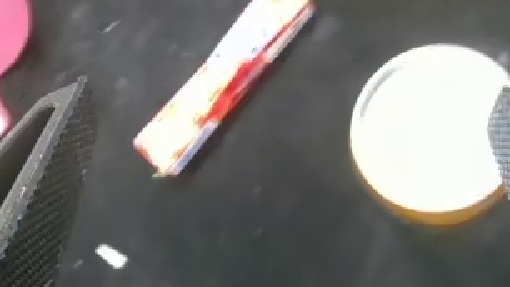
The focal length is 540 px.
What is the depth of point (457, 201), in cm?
18.5
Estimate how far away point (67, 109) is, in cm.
11.0
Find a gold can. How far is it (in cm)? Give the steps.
Location: (435, 135)
Endpoints: (416, 219), (442, 44)
Apparent span = √((442 - 416)² + (219 - 44)²) = 177 px
True span ≈ 6.4 cm
Distance = focal length · true span / apparent span = 540 · 6.4 / 177 = 19.5 cm
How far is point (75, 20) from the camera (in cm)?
37.2
